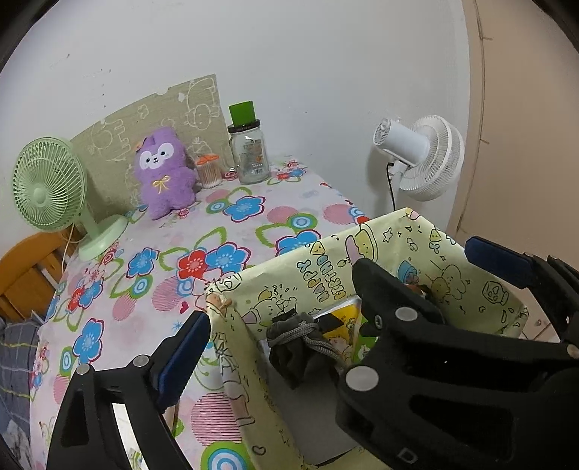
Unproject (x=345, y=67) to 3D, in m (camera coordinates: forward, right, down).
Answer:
(0.545, 0.163, -0.505)

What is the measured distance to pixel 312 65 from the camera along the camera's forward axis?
1.706ft

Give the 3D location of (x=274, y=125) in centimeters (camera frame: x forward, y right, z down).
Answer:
(59.3, -4.2, -30.7)

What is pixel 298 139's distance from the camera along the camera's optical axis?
64.0 cm

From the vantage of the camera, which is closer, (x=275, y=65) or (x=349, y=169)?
(x=275, y=65)

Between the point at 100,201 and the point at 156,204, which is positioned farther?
the point at 100,201

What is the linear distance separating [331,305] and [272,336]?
7.0cm

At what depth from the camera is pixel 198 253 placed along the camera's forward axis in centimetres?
34.8

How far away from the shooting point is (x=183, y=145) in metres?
0.488

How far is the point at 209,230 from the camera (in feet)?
1.299

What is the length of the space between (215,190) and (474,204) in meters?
1.150

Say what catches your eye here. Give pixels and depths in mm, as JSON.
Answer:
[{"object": "purple plush toy", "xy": [165, 172], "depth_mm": 446}, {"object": "floral tablecloth", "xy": [232, 235], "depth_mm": 372}, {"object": "dark grey knotted cloth", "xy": [303, 344], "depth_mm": 157}, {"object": "yellow cartoon-print box", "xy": [476, 288], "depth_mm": 134}]

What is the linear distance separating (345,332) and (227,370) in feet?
0.367

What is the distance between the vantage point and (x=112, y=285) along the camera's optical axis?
317mm

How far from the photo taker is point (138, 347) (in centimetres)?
22.0

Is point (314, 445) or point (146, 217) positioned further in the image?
point (146, 217)

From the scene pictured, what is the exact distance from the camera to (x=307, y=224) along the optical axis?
0.365m

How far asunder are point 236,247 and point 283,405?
237 millimetres
